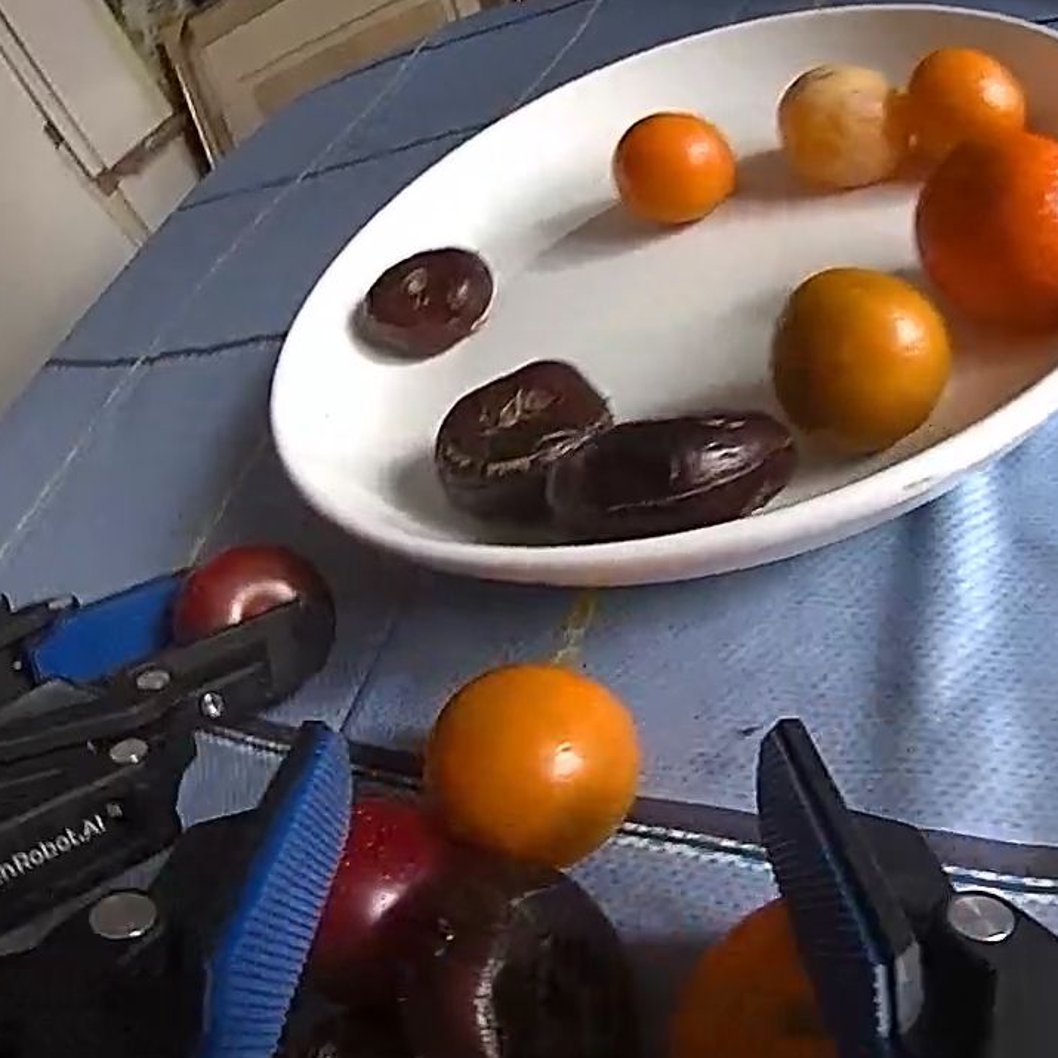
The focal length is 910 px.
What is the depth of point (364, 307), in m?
0.295
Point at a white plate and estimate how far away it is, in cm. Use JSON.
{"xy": [662, 312], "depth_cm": 25.4}
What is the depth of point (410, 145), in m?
0.476
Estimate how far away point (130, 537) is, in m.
0.320
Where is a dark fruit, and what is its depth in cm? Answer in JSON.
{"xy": [669, 472], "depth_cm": 15.5}
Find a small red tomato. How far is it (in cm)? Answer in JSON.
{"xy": [250, 579], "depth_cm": 20.4}
